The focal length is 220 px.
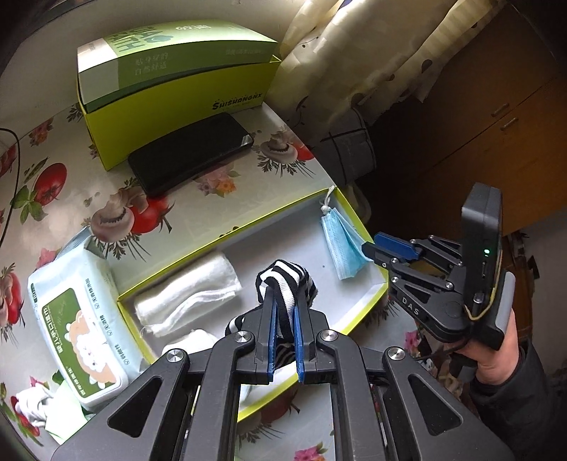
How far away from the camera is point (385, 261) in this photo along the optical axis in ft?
0.670

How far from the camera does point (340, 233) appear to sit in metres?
0.260

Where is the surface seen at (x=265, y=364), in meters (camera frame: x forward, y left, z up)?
(0.067, 0.006, -0.044)

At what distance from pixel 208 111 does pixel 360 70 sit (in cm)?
28.4

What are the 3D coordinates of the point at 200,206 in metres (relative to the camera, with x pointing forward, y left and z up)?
(0.236, 0.094, 0.036)

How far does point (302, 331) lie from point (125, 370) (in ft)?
0.452

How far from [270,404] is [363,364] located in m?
0.196

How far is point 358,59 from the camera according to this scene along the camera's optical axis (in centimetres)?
27.4

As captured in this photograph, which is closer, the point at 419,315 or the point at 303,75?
the point at 419,315

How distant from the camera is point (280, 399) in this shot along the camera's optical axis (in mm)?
197

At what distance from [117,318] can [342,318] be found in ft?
0.799

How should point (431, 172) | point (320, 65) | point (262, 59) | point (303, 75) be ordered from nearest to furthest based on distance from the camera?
point (262, 59), point (320, 65), point (303, 75), point (431, 172)

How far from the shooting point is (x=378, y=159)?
0.823m

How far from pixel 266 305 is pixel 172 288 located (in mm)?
117

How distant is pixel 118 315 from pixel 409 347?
0.397 meters

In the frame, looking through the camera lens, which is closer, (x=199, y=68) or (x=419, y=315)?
(x=419, y=315)

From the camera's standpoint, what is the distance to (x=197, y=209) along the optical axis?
0.767ft

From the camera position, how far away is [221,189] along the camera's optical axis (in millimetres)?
252

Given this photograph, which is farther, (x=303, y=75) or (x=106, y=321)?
(x=303, y=75)

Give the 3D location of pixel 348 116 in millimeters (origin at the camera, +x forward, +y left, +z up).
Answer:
(601, -214, 393)

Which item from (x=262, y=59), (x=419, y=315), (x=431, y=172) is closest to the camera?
(x=419, y=315)

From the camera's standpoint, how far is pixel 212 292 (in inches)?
7.48

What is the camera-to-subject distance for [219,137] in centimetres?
26.4
